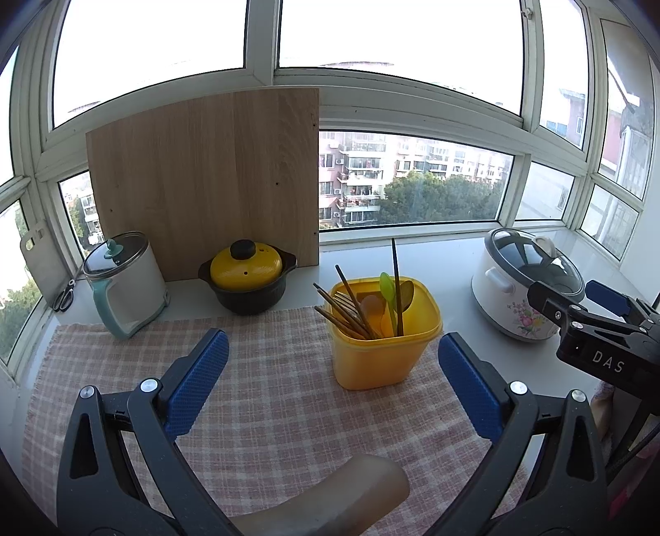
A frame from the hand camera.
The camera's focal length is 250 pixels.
Find the depth of the green spoon at (387, 288). Roughly is fine.
352 millimetres
am i right that the pink checked cloth at (264, 391) is further from camera than the tall wooden board at (206, 182)
Reply YES or NO.
NO
Which is closer to where the photo was taken from, the yellow lid at (247, 276) or pixel (337, 176)?
the yellow lid at (247, 276)
Can you tell how far the yellow plastic tub at (381, 354) is from the camera? Roughly is fine.
284 millimetres
Quick sanity check: pixel (237, 399) more than 420 millimetres out from the camera? Reply YES or NO.
NO
Tell me the distance between the camera and pixel (137, 288). Roughly is fine.
388 millimetres
